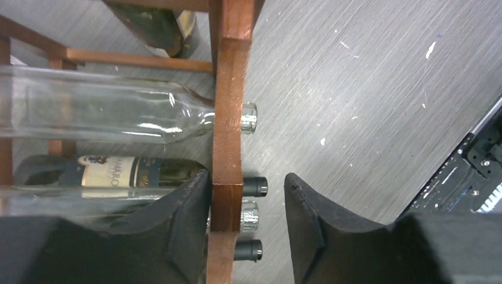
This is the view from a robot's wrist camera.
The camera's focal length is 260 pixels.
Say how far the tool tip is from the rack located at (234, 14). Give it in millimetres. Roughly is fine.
84 mm

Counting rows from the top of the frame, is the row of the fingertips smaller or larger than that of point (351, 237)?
smaller

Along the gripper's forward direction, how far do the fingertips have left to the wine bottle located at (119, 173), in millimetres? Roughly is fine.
78 mm

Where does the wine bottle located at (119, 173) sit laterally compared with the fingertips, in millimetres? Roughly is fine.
left: 147 mm

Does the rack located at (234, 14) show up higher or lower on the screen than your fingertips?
higher

